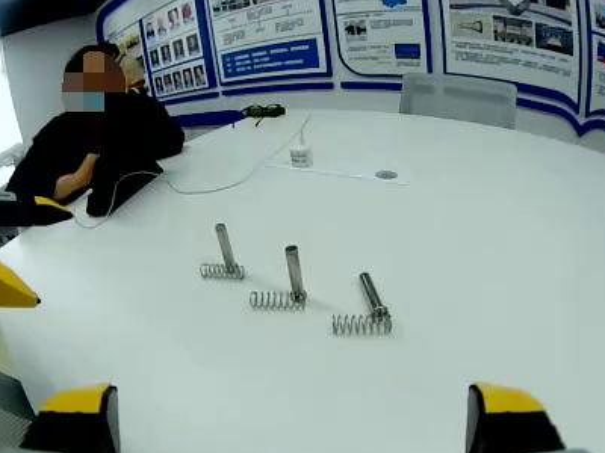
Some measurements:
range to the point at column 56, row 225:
0.551 meters
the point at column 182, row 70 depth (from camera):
2.976 meters
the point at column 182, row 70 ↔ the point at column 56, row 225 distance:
3.055 meters
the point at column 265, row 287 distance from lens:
0.324 meters
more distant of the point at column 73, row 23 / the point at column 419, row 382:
the point at column 73, row 23
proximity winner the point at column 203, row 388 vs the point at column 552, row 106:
the point at column 203, row 388
